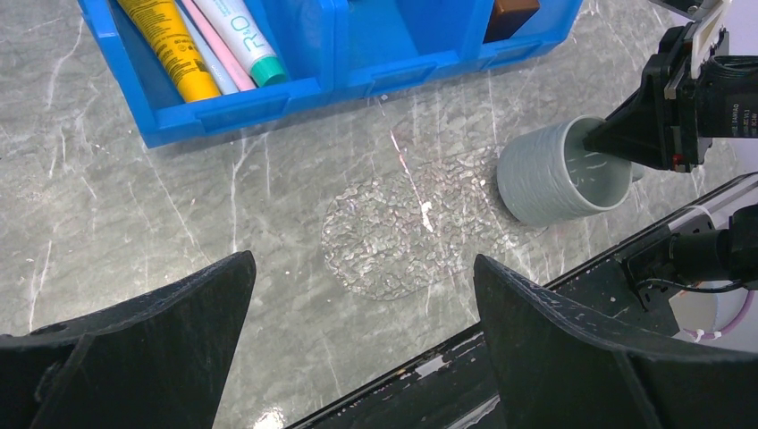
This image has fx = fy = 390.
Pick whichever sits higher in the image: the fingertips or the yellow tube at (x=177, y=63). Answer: The yellow tube at (x=177, y=63) is higher in the image.
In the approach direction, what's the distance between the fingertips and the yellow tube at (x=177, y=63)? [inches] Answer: Around 8.4 inches forward.
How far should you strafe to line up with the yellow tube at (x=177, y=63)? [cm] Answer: 16.0 centimeters to the left to line up with the yellow tube at (x=177, y=63).
